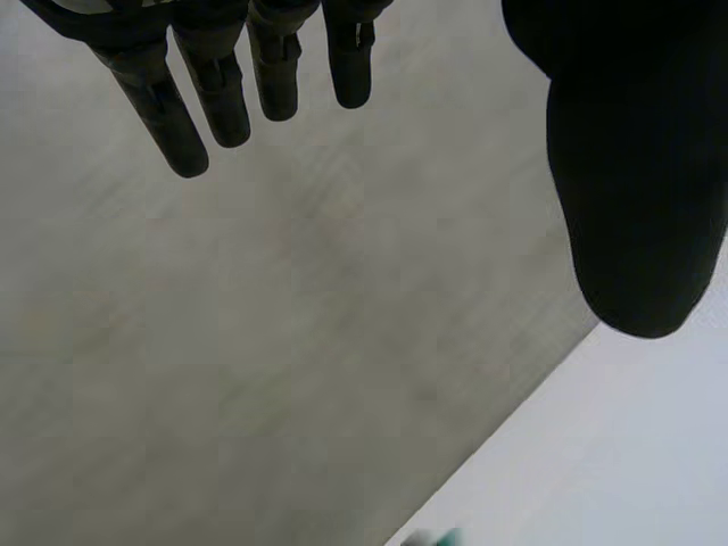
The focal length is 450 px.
Give me the direct distance from point x=63, y=137 to point x=98, y=519. I need it in inches. Use a full sentence.
As the crow flies, point x=63, y=137 to point x=98, y=519 is 16.5 inches.
Which sits further from the lens, point x=94, y=416 or point x=308, y=265? Use a full sentence.
Given point x=308, y=265 and point x=94, y=416, the farther one from the lens is point x=308, y=265.
what depth is point x=428, y=412 at
I need it in inches. Use a full sentence.
Point x=428, y=412 lies at roughly 24.4 inches from the camera.
Need to know if point x=98, y=519 is further from the camera than point x=564, y=420. Return a boolean.
False
Estimate, in the real 3D scene, the distance from point x=94, y=416 to point x=297, y=201. I need it in inches. Use a full sentence.
The distance of point x=94, y=416 from point x=297, y=201 is about 13.5 inches.
What's the distance from my viewpoint to point x=63, y=137 in inches? Use a full sentence.
From where the picture was taken, point x=63, y=137 is about 20.0 inches away.
does point x=297, y=201 exceed 50 inches in distance from the camera
Return a boolean.
False
Estimate how far point x=308, y=265 lies from point x=428, y=412 in the physical scene. I need it in inches. Use a full sentence.
The straight-line distance between point x=428, y=412 and point x=308, y=265 is 10.3 inches.
